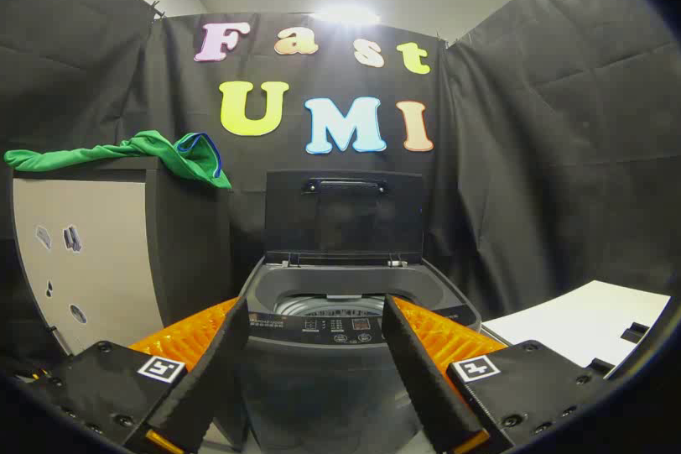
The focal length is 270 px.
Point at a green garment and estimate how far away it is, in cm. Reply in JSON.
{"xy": [132, 147], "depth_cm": 25.4}
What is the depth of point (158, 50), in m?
1.016
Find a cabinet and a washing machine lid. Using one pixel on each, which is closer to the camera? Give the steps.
Cabinet: pixel (96, 258), depth ≈ 25.8 cm
Washing machine lid: pixel (345, 216), depth ≈ 56.8 cm
Comparison: 25.8 < 56.8
Closer: cabinet
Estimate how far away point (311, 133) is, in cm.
115.0
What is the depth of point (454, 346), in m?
0.084
